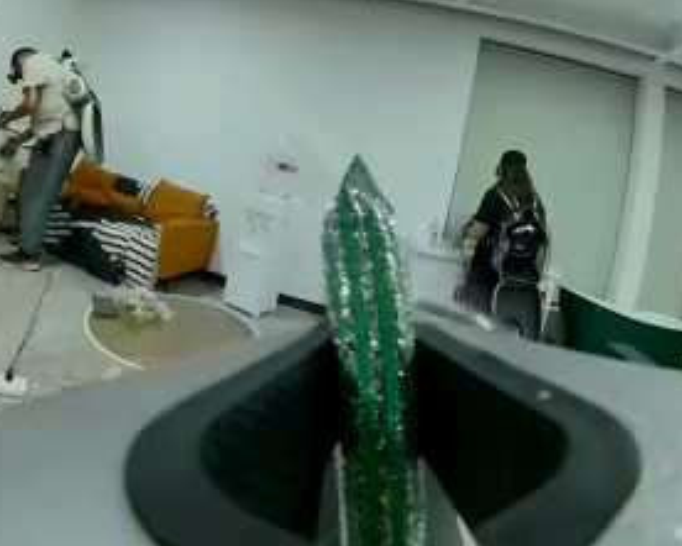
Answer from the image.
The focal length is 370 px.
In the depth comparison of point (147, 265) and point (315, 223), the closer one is point (147, 265).
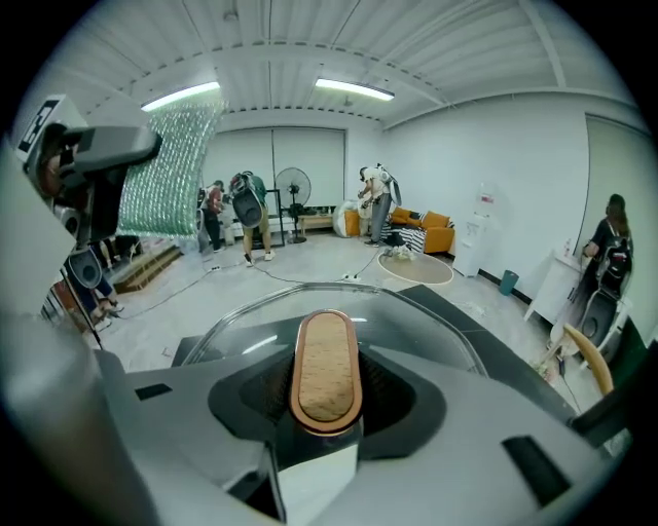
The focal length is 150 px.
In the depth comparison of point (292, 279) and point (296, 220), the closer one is point (292, 279).
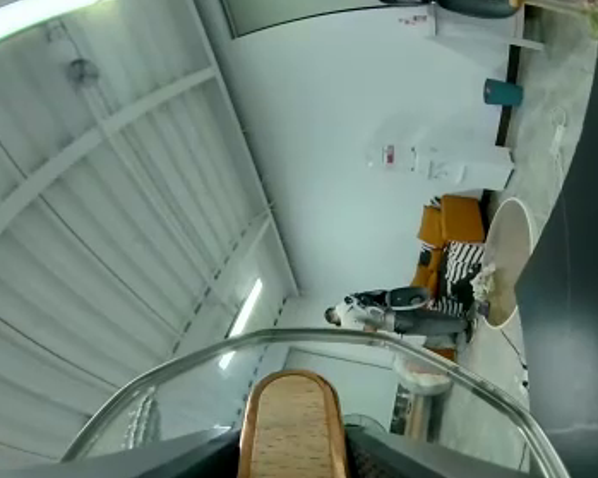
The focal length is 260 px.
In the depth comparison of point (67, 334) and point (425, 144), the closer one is point (67, 334).
